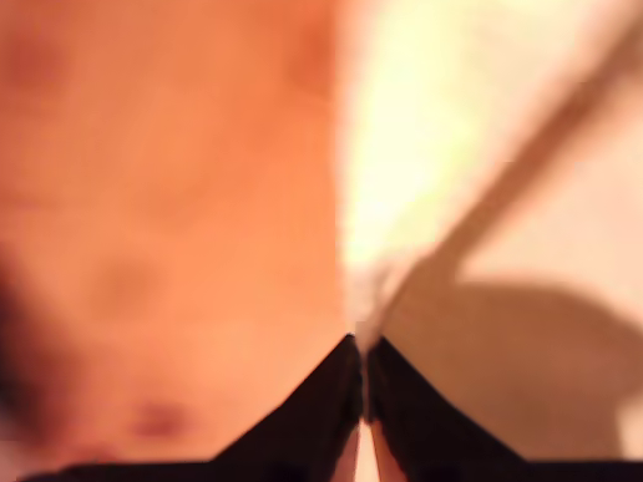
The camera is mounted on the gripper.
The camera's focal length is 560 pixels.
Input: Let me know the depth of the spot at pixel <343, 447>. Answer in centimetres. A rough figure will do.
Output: 10cm
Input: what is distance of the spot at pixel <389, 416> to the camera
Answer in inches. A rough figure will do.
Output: 4in
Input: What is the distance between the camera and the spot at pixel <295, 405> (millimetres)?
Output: 97mm
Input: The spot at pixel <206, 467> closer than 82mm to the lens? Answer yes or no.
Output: yes
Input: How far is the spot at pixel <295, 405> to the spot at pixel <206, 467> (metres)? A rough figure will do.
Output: 0.04m
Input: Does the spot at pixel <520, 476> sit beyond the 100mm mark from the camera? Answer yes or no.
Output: no
